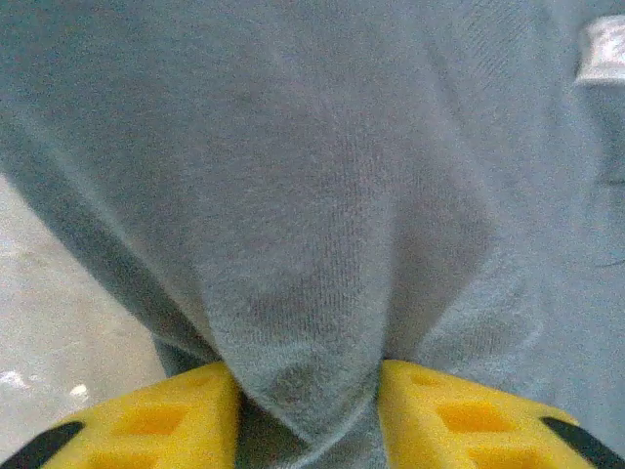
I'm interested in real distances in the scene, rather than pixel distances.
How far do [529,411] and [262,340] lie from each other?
49 millimetres

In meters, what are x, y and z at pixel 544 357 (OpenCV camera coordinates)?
(0.073, 0.037, 0.117)

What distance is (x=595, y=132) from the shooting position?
11.8 cm

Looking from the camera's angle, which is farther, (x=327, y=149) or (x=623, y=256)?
(x=623, y=256)

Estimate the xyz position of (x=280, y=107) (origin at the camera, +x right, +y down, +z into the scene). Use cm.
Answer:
(-0.5, -2.6, 7.7)

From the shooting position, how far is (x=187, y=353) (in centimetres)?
8.6

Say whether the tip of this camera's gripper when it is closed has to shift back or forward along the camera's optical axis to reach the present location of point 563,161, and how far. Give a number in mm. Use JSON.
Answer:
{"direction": "forward", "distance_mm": 24}

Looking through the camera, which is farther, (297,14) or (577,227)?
(577,227)

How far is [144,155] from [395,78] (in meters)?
0.058

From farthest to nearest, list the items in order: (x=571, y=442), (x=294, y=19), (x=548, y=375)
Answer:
(x=548, y=375), (x=294, y=19), (x=571, y=442)

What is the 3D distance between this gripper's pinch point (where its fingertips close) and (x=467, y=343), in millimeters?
43

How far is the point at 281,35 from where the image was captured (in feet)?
0.252

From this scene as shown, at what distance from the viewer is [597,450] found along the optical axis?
0.055 m

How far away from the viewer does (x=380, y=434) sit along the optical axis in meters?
0.092

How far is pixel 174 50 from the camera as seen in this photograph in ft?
0.233

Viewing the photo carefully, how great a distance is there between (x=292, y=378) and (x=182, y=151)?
49mm

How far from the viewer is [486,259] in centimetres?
10.1

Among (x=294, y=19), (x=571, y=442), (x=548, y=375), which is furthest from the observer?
(x=548, y=375)

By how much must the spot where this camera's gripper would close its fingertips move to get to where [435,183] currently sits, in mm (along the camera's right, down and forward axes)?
(31, -48, 1)

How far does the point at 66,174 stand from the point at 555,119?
5.04 inches

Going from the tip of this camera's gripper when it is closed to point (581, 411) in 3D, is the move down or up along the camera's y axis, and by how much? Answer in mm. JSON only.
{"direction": "down", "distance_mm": 27}

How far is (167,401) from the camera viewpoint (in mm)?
71

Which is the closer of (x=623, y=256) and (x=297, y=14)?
(x=297, y=14)

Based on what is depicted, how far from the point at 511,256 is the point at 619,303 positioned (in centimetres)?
6.1

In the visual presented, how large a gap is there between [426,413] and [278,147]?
5.7cm

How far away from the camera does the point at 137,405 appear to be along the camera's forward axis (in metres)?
0.070

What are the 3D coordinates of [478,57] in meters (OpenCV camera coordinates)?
(0.044, -0.046, 0.099)
